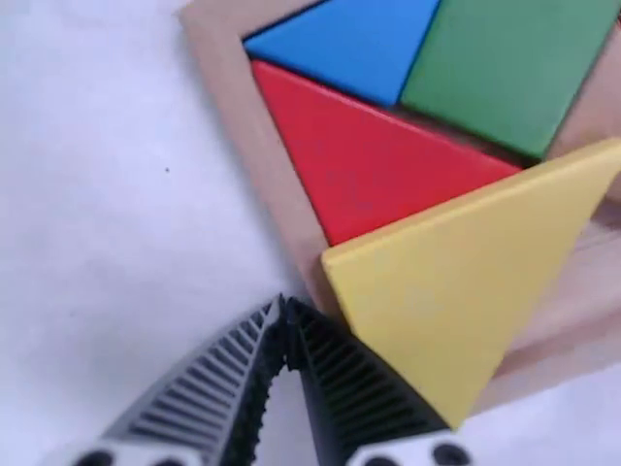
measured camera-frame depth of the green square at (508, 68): 85 mm
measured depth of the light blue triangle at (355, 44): 85 mm
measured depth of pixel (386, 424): 87 mm
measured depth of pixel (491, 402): 111 mm
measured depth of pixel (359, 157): 92 mm
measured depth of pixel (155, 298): 105 mm
